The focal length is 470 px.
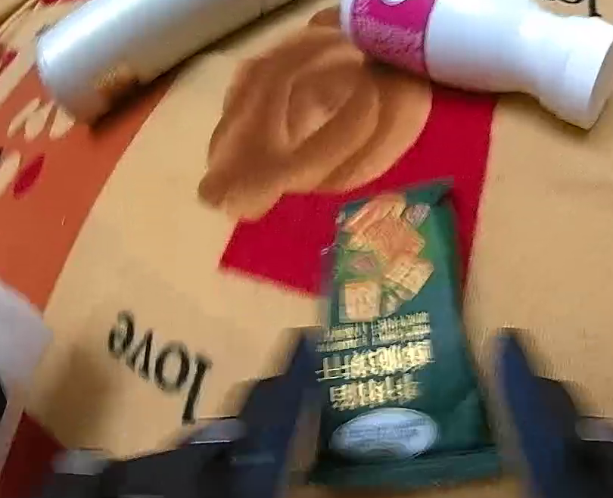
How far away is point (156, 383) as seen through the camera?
6.09 inches

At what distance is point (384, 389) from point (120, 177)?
0.173 metres

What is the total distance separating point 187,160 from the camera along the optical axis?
209 mm

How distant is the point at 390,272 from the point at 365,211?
0.023 meters

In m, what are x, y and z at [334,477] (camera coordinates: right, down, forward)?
(0.005, 0.057, 0.107)

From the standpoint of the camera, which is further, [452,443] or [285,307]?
[285,307]

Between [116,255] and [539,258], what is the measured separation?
167 mm

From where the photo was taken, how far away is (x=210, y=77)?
23.9 cm

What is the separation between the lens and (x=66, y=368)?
0.569ft

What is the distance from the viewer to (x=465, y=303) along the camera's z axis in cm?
13.1

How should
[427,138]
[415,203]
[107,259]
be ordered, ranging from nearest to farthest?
[415,203] < [427,138] < [107,259]

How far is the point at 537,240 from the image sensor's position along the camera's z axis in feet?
0.433

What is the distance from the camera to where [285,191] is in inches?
7.00

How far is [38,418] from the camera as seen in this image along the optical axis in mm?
166

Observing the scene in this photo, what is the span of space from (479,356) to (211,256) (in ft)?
0.336

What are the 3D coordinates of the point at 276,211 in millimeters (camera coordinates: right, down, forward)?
(-11, -14, 174)

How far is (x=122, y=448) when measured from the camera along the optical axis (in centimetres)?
14.6

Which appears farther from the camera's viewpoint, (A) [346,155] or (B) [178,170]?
(B) [178,170]

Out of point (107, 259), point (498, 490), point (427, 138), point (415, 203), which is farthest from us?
point (107, 259)

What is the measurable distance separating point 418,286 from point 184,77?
19.6 centimetres

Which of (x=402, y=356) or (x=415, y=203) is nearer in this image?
(x=402, y=356)

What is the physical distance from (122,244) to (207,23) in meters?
0.128

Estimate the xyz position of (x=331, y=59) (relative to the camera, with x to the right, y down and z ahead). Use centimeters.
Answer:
(1.0, -9.0, 21.1)
